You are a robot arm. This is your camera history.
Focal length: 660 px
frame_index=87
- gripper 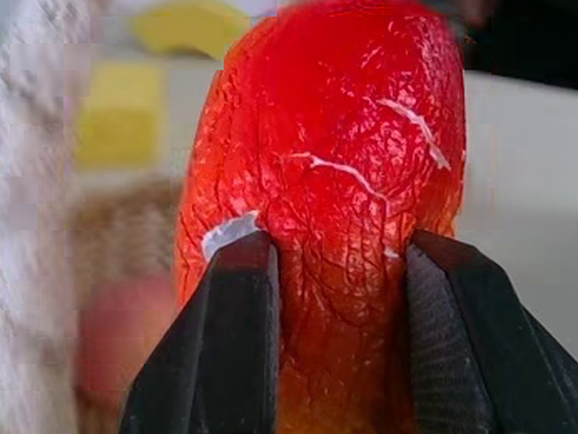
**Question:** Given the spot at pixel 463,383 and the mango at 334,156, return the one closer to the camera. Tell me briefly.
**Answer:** The spot at pixel 463,383 is closest.

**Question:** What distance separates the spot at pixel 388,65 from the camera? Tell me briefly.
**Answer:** I'd estimate 0.099 m.

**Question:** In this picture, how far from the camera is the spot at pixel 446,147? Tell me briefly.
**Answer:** That's 0.101 m.

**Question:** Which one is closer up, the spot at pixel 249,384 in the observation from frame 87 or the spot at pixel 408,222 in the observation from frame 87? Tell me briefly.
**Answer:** The spot at pixel 249,384 in the observation from frame 87 is nearer.

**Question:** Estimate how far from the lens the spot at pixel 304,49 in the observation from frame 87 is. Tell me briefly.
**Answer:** 0.101 m.

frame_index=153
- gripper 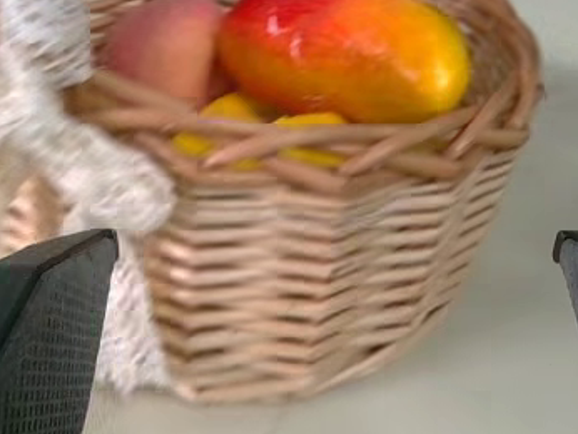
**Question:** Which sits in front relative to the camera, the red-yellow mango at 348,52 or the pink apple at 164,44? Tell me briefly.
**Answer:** Looks like the red-yellow mango.

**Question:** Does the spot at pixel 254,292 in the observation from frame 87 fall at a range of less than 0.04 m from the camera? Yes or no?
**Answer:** no

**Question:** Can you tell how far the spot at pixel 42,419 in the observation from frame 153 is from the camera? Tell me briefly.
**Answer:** It's roughly 0.075 m from the lens.

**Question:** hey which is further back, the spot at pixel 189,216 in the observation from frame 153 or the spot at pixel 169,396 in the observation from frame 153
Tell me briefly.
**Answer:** Probably the spot at pixel 169,396 in the observation from frame 153.

